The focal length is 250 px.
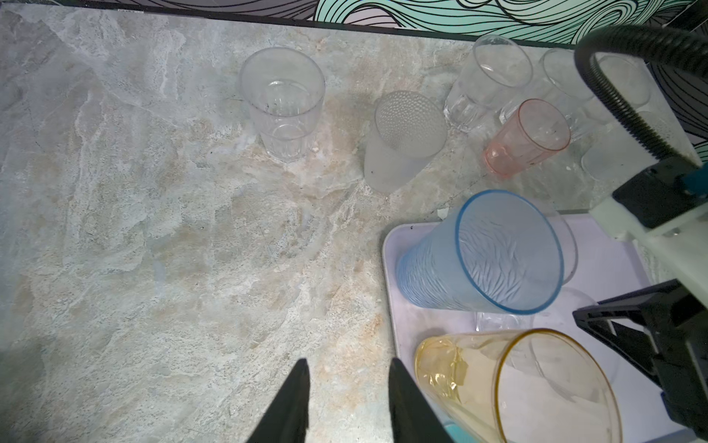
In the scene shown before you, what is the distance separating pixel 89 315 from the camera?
0.239 m

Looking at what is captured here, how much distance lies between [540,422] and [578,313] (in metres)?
0.108

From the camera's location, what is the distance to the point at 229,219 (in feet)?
0.948

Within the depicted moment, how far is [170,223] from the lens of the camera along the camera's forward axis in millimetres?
276

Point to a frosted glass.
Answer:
[406,134]

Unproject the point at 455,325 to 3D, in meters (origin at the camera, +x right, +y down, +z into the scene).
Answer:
(0.126, 0.108, 0.295)

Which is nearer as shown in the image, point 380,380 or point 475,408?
point 475,408

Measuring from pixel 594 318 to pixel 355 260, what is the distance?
0.226 m

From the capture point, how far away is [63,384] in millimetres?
221

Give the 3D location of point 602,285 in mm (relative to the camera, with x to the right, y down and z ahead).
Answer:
(350, 74, 343)

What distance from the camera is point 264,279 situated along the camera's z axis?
0.905 feet

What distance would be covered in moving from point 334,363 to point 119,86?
1.347 ft

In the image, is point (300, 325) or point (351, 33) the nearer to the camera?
point (300, 325)

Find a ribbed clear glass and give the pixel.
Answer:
(284,103)

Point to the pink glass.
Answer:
(528, 134)

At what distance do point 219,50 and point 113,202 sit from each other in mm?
241

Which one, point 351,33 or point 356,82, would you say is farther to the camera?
point 351,33

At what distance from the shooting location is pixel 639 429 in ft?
0.966

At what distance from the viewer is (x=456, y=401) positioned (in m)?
0.178

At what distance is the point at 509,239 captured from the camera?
0.685 ft
